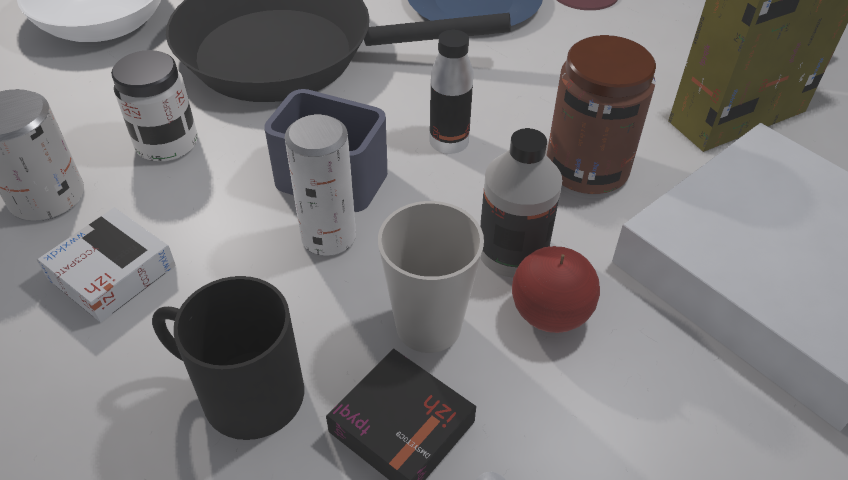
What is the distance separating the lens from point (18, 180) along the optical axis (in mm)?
715

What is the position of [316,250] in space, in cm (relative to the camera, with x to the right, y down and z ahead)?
(-10.1, 1.0, 72.5)

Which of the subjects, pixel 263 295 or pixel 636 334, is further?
pixel 636 334

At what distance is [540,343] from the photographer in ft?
2.198

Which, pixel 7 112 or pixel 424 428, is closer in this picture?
pixel 424 428

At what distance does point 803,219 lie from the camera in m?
0.700

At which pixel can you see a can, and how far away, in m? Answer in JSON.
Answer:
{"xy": [35, 159], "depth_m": 0.708}

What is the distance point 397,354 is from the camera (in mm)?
629

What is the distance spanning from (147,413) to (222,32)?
1.763 feet

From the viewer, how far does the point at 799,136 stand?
858 millimetres

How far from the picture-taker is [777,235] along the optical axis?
2.252ft

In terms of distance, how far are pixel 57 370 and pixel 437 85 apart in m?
0.434

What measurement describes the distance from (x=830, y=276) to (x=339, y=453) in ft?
1.431

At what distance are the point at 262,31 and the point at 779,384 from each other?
0.715 metres

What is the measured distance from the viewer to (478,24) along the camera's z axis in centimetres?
88.4

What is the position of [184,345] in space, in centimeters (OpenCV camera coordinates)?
(-17.7, 7.8, 56.9)

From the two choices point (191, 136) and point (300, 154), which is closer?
point (300, 154)

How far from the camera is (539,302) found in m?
0.635
